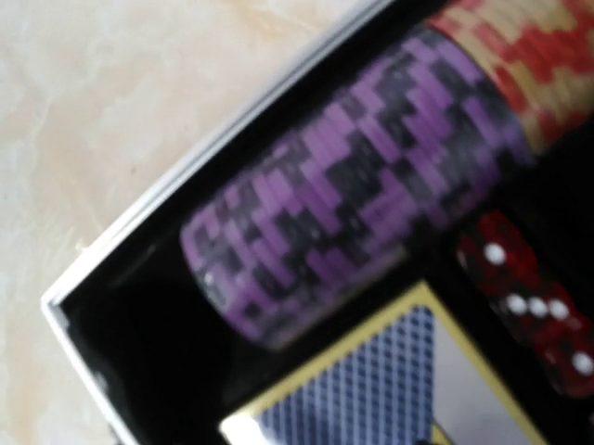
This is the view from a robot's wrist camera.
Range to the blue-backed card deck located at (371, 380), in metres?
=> 0.106 m
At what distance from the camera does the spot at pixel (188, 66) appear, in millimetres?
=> 147 mm
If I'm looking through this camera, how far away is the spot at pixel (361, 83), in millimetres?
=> 93 mm
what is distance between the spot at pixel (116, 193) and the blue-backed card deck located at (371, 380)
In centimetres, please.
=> 10.3 cm
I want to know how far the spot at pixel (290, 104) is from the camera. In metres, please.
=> 0.106 m
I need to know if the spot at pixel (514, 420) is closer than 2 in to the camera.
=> no
